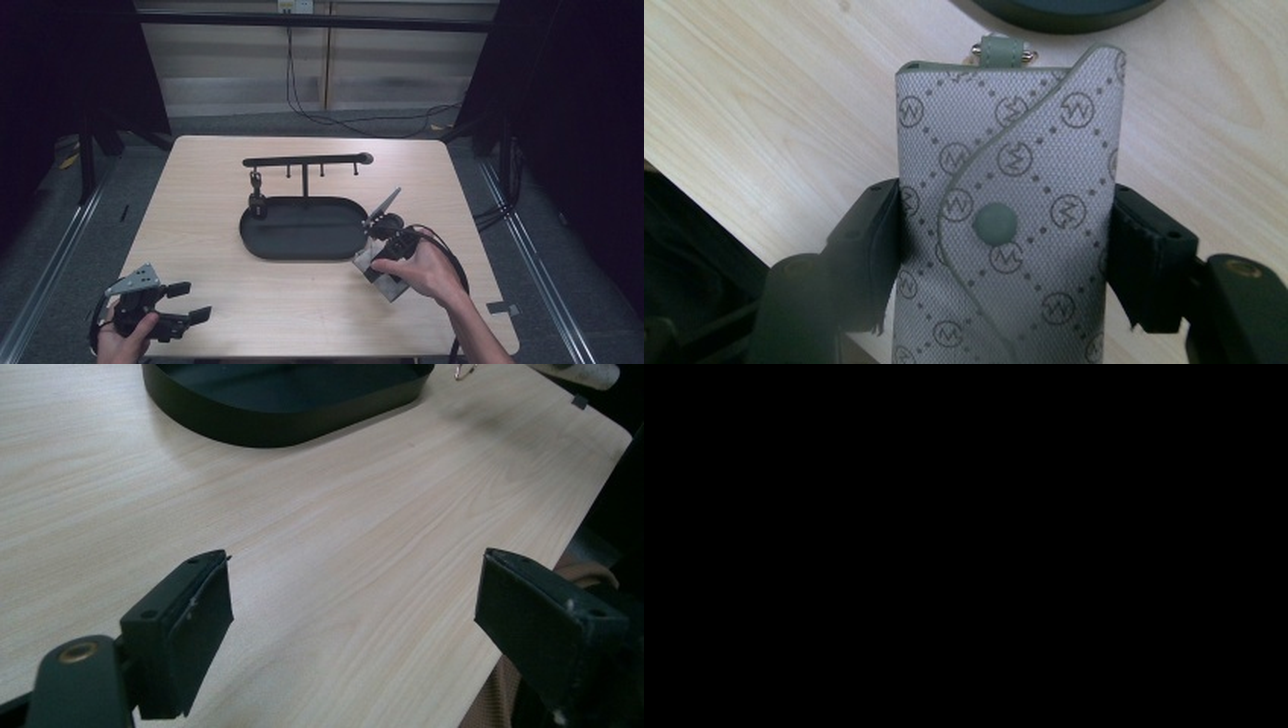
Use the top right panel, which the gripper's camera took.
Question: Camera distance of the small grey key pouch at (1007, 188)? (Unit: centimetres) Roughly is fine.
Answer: Looks like 8 cm.

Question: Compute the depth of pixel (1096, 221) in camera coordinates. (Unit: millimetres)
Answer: It's roughly 77 mm from the lens.

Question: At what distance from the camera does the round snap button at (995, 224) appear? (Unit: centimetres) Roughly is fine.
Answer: I'd say 8 cm.

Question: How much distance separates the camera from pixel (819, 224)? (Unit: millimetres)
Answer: Its depth is about 196 mm.

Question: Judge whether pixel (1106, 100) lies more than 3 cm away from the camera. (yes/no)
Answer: yes

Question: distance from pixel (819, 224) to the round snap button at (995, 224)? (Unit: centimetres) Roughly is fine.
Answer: About 15 cm apart.

